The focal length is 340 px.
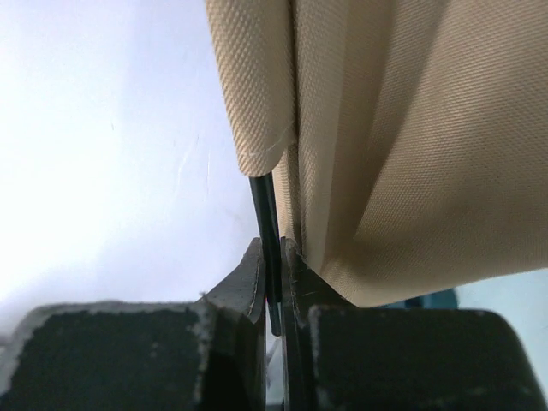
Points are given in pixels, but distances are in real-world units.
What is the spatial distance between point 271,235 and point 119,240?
1.925 feet

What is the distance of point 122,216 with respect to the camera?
0.60m

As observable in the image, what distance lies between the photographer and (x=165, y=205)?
612 mm

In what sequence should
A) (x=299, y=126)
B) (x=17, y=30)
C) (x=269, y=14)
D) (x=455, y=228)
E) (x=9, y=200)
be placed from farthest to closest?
(x=9, y=200)
(x=17, y=30)
(x=455, y=228)
(x=299, y=126)
(x=269, y=14)

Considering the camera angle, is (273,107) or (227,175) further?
(227,175)

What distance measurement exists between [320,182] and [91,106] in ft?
1.68

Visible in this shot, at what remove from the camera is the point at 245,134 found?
0.09 m

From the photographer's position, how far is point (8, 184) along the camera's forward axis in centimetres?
53.2

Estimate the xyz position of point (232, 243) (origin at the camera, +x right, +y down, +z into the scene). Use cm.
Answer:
(-9.2, 7.3, 68.3)

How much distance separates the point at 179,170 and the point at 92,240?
210 millimetres

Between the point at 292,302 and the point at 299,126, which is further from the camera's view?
the point at 299,126

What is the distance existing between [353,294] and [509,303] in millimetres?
269

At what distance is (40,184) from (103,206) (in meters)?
0.10

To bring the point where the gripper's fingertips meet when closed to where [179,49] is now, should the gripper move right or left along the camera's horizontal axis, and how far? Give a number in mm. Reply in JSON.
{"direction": "left", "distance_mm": 144}

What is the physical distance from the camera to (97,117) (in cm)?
51.4

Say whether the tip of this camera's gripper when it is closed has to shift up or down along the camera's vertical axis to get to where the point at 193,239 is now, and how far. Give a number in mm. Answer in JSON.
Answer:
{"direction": "down", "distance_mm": 45}

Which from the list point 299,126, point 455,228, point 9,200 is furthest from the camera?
point 9,200

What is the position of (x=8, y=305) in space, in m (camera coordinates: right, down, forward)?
(-0.525, 0.190, 0.646)

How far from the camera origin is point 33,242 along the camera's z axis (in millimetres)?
591

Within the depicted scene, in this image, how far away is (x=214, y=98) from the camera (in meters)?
0.54

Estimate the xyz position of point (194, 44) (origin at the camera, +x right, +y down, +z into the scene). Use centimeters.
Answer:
(-12.3, -24.2, 49.1)

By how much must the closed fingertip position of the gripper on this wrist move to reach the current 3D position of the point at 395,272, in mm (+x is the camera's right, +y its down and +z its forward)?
(56, 13, 6)

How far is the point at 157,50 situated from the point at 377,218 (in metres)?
0.47

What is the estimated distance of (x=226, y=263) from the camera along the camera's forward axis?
2.316 feet

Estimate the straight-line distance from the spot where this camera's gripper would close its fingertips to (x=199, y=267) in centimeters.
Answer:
58.1

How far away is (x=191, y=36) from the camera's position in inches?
19.12
